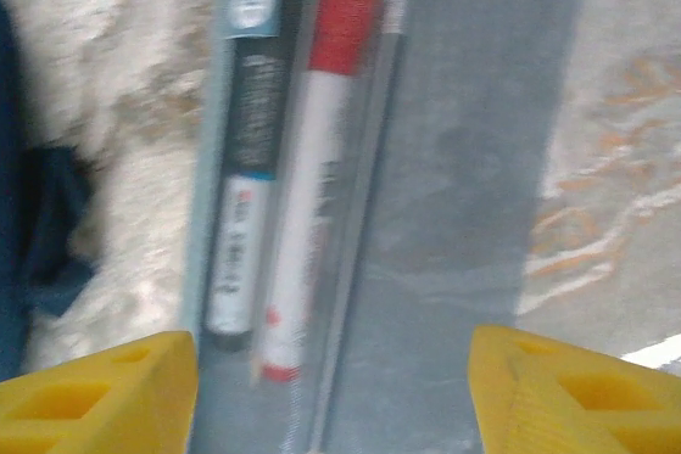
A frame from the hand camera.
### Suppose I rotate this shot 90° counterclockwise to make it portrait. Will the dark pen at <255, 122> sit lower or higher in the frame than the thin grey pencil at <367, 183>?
lower

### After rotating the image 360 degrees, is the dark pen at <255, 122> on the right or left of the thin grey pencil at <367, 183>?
left

